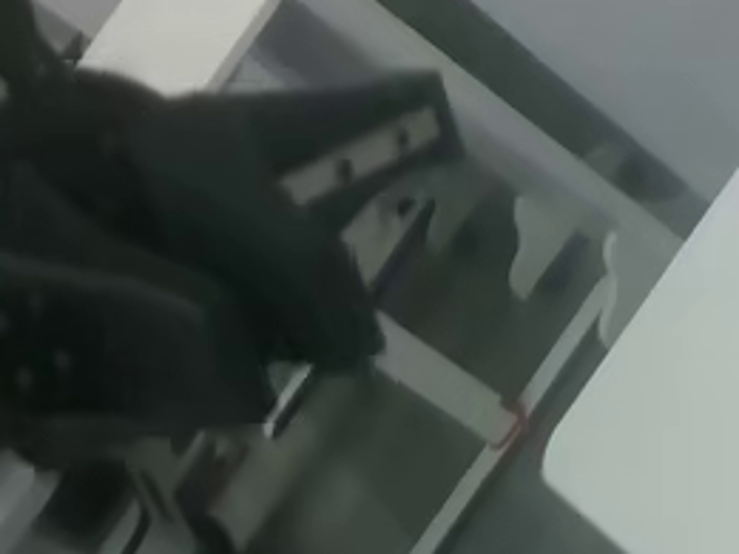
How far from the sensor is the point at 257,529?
3.114 m

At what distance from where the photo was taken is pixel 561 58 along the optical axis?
86.27 inches

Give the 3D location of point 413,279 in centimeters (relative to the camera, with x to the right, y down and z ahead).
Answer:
(7.9, 0.5, 313.7)

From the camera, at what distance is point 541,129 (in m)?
2.396

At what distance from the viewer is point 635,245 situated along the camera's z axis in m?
2.423

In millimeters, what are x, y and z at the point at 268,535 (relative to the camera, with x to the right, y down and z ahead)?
(-180, 460, 3073)

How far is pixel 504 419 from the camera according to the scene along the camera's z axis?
255.2 cm

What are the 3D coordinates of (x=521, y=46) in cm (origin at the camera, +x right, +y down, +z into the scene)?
(19.5, -29.4, 222.9)

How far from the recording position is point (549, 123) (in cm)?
238.1

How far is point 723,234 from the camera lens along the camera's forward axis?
0.863m

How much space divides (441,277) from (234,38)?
3.306 ft

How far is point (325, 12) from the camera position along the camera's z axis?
7.408 feet

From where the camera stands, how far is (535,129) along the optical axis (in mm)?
2368
